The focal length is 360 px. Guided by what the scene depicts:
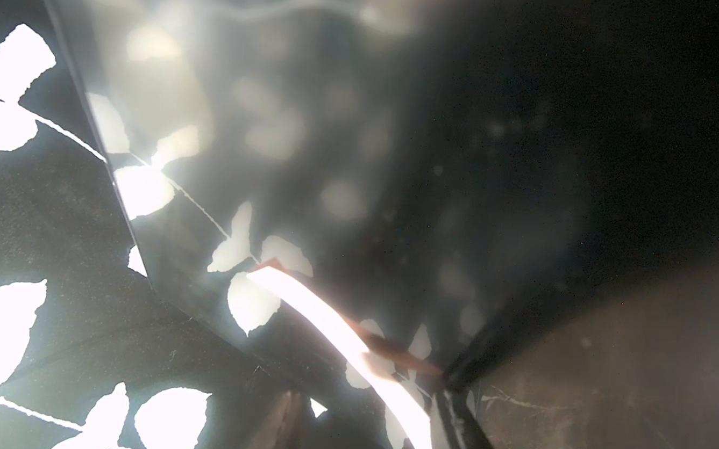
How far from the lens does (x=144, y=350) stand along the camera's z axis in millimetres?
443

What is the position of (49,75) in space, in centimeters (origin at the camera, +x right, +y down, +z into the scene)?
(-37.4, -16.8, 42.7)

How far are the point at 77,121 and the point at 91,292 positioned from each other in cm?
19.5

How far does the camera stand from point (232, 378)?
0.480m

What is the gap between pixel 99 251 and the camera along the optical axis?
1.435 feet

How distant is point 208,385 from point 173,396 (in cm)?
3.9

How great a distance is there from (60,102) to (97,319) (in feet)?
0.812

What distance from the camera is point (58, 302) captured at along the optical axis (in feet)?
1.370

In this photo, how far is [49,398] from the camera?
1.341 ft

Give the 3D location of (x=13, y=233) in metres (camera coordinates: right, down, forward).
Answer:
(-0.386, 0.008, 0.407)

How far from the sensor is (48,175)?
42.2 cm

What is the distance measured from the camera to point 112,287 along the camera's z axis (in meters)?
0.439

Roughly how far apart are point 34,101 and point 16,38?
0.071m

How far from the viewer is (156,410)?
443 mm

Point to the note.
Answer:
(325, 316)
